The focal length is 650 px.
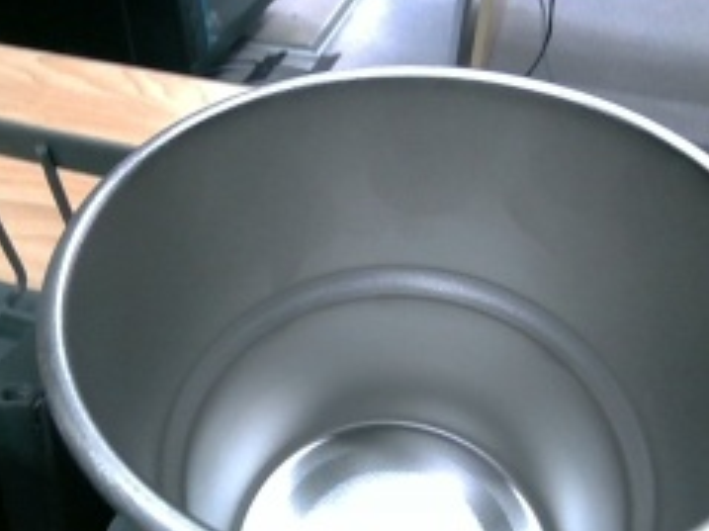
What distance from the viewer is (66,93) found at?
0.355 metres

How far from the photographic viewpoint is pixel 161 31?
1.341 m

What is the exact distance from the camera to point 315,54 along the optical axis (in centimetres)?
172.1

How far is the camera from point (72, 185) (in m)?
0.299

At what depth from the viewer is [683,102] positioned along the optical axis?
1.611 m

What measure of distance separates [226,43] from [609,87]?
980mm

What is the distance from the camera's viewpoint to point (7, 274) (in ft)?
0.843

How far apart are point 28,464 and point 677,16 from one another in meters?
2.251

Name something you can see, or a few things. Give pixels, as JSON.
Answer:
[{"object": "cup", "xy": [434, 345]}]

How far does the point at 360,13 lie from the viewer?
1.890 m

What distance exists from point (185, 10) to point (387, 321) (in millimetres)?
1431

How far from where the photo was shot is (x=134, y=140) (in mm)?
321

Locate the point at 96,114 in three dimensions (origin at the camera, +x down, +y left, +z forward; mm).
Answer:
(-80, 137, 340)

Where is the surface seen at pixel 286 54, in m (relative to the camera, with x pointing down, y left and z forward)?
(-0.563, 0.183, 1.721)
